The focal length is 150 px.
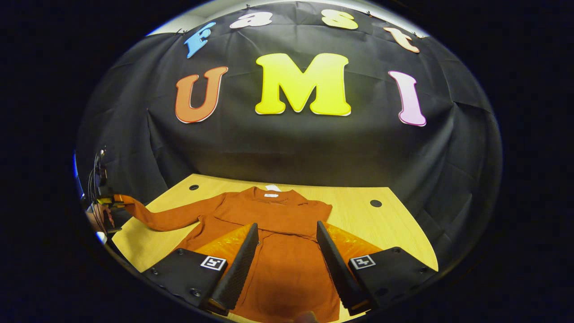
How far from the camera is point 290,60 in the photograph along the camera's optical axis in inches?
16.39

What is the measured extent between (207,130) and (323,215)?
2.022ft

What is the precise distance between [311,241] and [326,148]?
1.245 ft

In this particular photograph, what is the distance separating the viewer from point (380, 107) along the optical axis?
0.44 m

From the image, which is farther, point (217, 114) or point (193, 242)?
point (217, 114)

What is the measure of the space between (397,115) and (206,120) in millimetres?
831

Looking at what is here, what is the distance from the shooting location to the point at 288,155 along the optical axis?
1.895 ft

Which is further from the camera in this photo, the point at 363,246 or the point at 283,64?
the point at 283,64

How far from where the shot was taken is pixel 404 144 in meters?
0.49

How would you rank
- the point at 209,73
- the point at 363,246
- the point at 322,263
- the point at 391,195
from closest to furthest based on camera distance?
the point at 363,246 < the point at 322,263 < the point at 209,73 < the point at 391,195

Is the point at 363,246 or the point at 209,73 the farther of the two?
the point at 209,73

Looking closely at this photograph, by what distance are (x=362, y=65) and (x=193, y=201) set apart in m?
0.95

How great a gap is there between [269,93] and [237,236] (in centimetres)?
52.6

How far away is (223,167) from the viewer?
669mm

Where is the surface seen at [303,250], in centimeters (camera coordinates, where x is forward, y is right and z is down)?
(31.6, 4.1, 25.4)

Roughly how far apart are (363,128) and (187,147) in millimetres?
821

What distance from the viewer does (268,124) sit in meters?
0.52

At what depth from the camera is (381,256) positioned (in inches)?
2.38

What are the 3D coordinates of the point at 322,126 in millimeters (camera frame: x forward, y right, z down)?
(502, 126, -160)

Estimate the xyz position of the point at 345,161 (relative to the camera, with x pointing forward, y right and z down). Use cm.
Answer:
(56.9, 23.9, -1.6)

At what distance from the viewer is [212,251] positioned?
0.262ft

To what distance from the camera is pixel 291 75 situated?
44.0 cm

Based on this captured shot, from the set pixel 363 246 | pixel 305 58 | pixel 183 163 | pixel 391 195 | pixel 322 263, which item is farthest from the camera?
pixel 183 163
